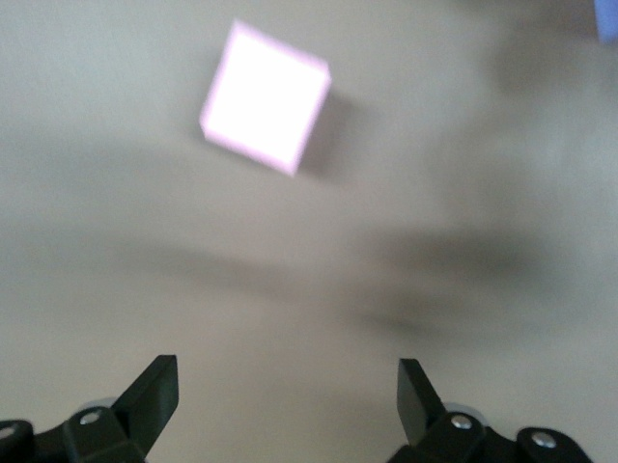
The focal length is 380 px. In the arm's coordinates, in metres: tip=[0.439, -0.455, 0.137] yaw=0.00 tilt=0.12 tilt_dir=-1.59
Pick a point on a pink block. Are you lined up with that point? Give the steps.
Pink block: pixel (268, 89)
Where the gripper would land: (299, 276)
Error right in the image ≈ -0.012 m
Error up in the image ≈ 0.134 m
Image right, in the arm's axes = (cos(yaw), sin(yaw)) = (cos(0.00), sin(0.00)) = (1.000, 0.000)
Image up, in the arm's axes = (-sin(yaw), cos(yaw)) = (0.000, 1.000)
Move = error right · image right + error up · image up = -0.012 · (1.000, 0.000) + 0.134 · (0.000, 1.000) = (-0.012, 0.134) m
Target = tip + move = (0.439, -0.455) + (-0.012, 0.134) = (0.427, -0.321) m
Length of the move = √((-0.012)² + 0.134²) = 0.135 m
Lined up (within 0.02 m)? 0.135 ≥ 0.02, so no
